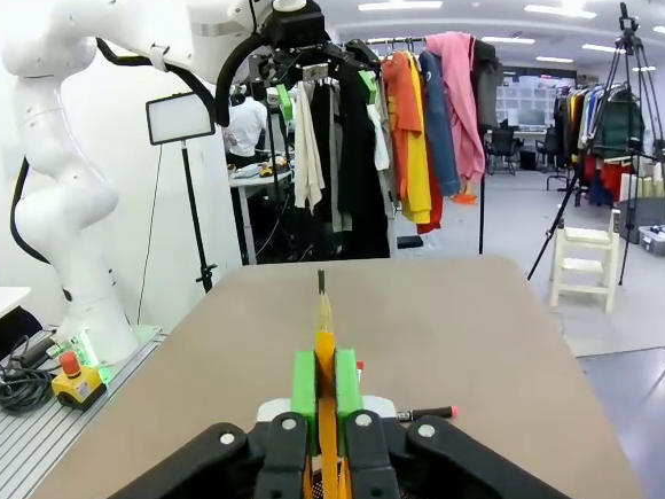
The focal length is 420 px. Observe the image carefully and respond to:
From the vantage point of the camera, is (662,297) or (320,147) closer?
(320,147)

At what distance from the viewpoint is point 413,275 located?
771mm

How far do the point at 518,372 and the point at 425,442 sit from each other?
1.399ft

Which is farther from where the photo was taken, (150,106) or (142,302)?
(142,302)

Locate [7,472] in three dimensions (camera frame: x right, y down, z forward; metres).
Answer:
(-0.543, 0.370, 0.466)

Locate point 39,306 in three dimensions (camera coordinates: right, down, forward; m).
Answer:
(-1.512, 0.288, 1.765)

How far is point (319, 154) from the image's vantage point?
1.886m

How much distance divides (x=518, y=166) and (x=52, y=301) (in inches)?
229.82

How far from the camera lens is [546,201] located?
480.1 centimetres

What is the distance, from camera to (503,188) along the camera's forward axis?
553.9cm

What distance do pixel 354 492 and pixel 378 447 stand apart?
0.053ft

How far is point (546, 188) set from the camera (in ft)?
17.582

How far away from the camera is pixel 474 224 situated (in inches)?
159.36

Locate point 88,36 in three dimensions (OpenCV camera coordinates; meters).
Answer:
(-0.427, -0.383, 0.580)

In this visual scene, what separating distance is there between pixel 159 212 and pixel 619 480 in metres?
1.742

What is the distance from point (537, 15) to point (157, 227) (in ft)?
18.378

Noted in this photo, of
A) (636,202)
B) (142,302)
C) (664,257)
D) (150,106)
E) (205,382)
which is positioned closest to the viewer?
(205,382)

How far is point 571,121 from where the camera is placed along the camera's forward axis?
411.9cm

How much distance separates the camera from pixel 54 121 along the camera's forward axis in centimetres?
66.7

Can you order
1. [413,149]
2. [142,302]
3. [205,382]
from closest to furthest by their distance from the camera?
[205,382] < [142,302] < [413,149]

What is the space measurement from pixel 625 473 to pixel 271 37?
1.986 ft

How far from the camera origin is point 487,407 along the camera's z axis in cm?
41.2

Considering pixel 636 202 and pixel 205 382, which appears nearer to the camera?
pixel 205 382
